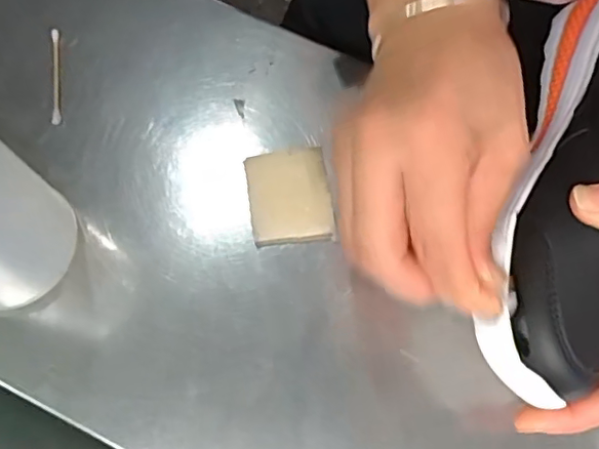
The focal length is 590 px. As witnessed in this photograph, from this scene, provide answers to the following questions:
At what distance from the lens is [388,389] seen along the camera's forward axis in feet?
1.02

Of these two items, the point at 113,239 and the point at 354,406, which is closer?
the point at 354,406

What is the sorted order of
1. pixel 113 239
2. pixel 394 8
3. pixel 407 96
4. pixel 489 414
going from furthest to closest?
pixel 113 239, pixel 489 414, pixel 394 8, pixel 407 96

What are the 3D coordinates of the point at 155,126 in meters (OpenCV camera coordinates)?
(-0.090, -0.061, 0.367)

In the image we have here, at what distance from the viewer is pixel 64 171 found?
353mm

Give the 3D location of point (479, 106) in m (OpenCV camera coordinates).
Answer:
(0.067, -0.044, 0.219)

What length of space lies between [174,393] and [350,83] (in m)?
0.21

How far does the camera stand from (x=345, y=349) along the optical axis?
1.042 feet

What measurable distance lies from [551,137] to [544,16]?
4.08 inches

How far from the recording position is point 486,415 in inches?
11.99

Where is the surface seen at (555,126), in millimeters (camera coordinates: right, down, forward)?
(128, -49, 295)

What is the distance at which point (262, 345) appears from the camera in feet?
1.04

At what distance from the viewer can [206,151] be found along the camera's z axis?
363mm

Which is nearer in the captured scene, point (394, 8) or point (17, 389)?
point (394, 8)

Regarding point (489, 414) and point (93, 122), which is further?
point (93, 122)

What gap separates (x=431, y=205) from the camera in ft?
0.70

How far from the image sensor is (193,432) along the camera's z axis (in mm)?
303

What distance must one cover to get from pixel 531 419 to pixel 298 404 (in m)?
0.11

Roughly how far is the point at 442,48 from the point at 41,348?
0.26m

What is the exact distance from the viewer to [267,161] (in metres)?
0.35

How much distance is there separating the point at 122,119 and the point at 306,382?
194 millimetres

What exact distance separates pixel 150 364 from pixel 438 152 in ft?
0.65

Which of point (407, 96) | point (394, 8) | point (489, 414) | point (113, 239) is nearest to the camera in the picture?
point (407, 96)
